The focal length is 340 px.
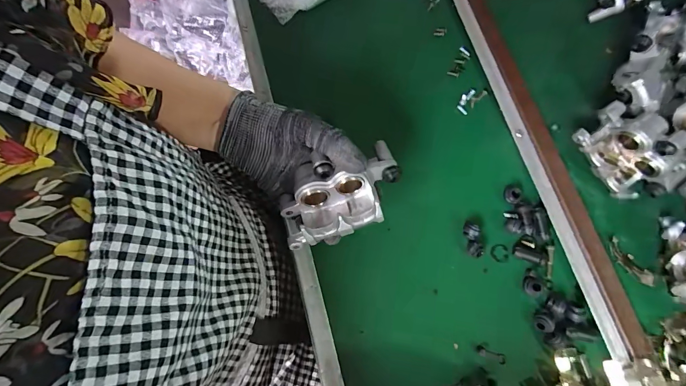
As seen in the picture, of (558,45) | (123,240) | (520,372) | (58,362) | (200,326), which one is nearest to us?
(58,362)

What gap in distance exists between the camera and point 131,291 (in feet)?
0.62

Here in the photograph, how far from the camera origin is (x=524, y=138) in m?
0.38

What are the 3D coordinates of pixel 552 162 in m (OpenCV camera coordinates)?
(0.234, -0.034, 0.379)

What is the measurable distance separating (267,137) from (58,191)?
0.14m

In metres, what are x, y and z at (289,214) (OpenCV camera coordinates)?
(-0.050, 0.020, 0.312)

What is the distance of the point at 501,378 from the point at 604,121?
280 millimetres

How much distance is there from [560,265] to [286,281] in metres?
0.30

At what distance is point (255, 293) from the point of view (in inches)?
12.21

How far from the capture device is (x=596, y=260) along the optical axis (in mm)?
345

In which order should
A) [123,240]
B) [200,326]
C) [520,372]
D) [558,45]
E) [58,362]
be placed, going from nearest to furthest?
[58,362] < [123,240] < [200,326] < [520,372] < [558,45]

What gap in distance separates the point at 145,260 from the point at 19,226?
0.195ft

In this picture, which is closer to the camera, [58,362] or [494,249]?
[58,362]

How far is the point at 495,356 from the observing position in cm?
32.4

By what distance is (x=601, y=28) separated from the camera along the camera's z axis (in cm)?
42.4

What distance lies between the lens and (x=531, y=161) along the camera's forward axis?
0.38 metres

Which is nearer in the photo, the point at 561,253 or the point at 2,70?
the point at 2,70

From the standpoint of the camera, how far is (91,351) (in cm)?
16.5

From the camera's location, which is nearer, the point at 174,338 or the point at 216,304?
the point at 174,338

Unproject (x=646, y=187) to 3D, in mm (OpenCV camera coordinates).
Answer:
(328, -5, 367)

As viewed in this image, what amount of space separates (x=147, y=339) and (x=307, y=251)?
0.558 ft

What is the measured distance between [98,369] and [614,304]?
421mm

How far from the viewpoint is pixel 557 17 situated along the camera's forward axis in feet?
1.40
